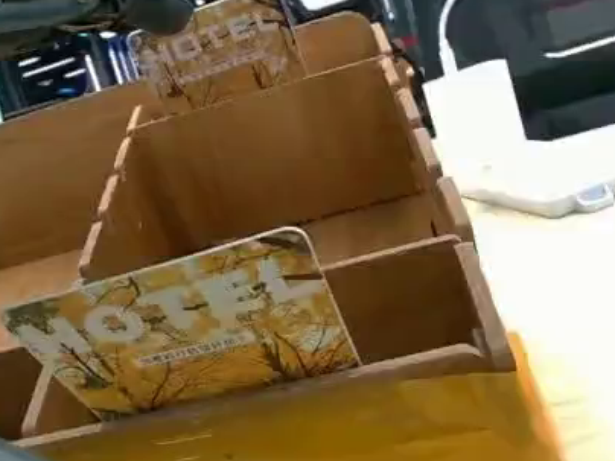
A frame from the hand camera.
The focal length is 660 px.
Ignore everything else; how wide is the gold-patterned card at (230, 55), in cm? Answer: Somewhere near 3 cm.
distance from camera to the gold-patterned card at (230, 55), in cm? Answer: I'd estimate 22 cm.
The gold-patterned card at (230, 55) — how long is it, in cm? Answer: 5 cm end to end.
